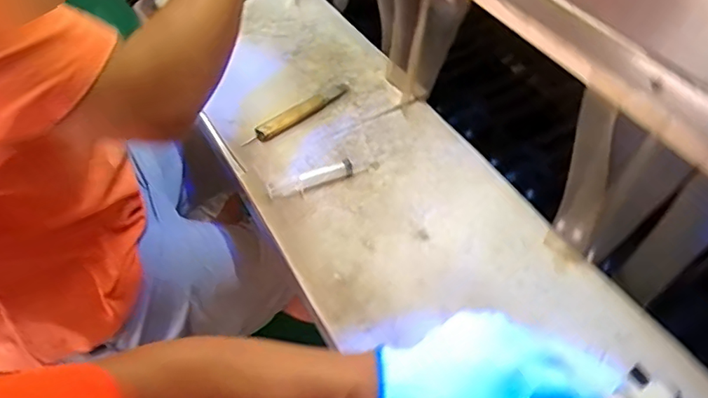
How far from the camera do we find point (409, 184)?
728 mm

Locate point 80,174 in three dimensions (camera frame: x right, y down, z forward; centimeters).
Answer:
(-32.5, -2.9, 65.3)

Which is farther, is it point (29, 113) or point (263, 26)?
point (263, 26)

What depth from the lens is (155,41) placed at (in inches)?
20.99

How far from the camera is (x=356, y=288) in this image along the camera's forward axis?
620mm

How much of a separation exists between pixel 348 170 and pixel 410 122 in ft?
0.458

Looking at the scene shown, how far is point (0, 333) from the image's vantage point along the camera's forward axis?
692mm

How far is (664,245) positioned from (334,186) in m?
0.390

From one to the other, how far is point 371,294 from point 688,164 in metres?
0.339

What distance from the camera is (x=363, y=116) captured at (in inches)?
32.26

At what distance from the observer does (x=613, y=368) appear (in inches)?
21.11

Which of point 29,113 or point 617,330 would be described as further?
point 617,330

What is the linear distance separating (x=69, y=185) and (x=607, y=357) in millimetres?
636

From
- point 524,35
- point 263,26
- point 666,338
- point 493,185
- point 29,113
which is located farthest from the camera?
point 263,26

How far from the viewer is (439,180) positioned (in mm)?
728

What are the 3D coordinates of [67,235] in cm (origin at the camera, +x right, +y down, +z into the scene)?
(-36.8, 4.7, 70.4)

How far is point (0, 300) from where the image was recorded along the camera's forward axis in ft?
2.212

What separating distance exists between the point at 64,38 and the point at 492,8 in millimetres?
449

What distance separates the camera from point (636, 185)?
1.765ft

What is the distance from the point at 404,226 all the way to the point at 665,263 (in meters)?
0.287

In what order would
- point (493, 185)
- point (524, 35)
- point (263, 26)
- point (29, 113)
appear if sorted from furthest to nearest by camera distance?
point (263, 26) → point (493, 185) → point (524, 35) → point (29, 113)

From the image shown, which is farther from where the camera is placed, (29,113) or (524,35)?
(524,35)

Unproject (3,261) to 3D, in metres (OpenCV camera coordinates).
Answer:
(-0.419, 0.074, 0.655)
